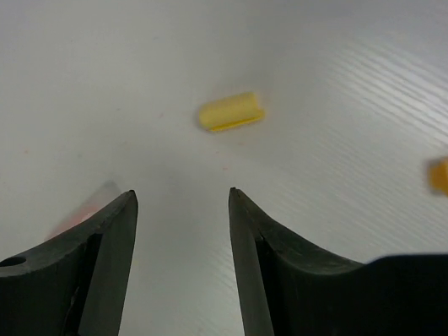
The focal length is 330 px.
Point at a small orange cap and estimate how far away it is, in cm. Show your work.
Pixel: (444, 174)
Endpoints: (445, 158), (445, 193)
Size in pixels = 193 - 158 = 35 px
Real size: about 2.2 cm
Distance = focal length * real size / size in pixels = 330 * 2.2 / 35 = 20.7 cm
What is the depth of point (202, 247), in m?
0.259
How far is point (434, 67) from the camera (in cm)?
20.6
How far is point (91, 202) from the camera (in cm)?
28.8
